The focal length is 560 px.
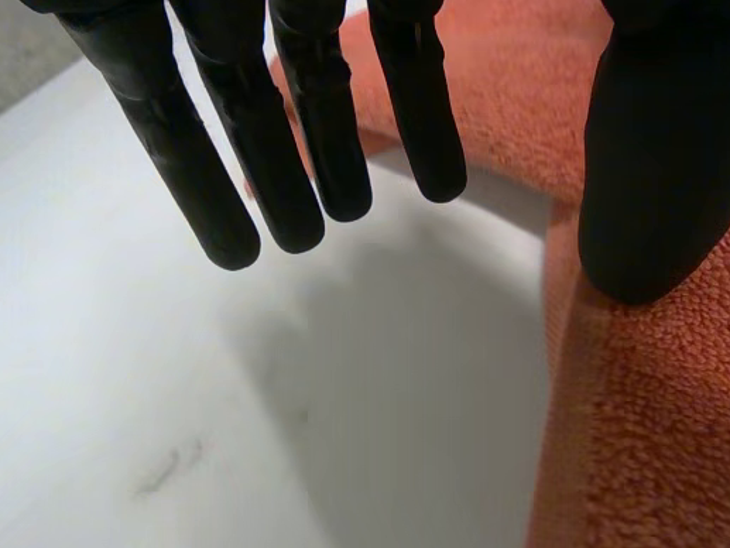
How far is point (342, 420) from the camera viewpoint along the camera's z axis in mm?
166

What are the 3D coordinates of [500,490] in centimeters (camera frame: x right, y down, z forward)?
(3.4, 5.5, 13.6)

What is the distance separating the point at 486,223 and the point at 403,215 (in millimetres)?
35

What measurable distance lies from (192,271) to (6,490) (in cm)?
10.7

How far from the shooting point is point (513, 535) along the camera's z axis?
129 millimetres

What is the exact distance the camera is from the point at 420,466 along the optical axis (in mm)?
147

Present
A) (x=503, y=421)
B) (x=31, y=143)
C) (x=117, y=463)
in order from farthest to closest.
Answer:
(x=31, y=143) > (x=117, y=463) > (x=503, y=421)

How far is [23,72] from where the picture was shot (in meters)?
0.602

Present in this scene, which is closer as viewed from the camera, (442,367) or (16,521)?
(442,367)

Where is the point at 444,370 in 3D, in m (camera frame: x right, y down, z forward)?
(0.023, 0.029, 0.162)

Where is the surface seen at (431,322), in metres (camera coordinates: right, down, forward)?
(0.021, 0.016, 0.175)

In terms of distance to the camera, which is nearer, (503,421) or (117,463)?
(503,421)

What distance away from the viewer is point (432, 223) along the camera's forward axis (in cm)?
20.3

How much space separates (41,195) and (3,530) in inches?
10.06

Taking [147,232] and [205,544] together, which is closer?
[205,544]

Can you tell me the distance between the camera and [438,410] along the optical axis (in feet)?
0.509

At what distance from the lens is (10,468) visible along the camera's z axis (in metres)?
0.219

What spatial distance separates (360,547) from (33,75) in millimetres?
644

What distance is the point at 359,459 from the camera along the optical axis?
155 millimetres

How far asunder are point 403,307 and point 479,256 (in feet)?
0.100

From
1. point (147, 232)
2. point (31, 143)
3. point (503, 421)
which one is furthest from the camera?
point (31, 143)

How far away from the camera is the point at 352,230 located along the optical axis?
220 mm

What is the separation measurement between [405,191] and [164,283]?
0.116m
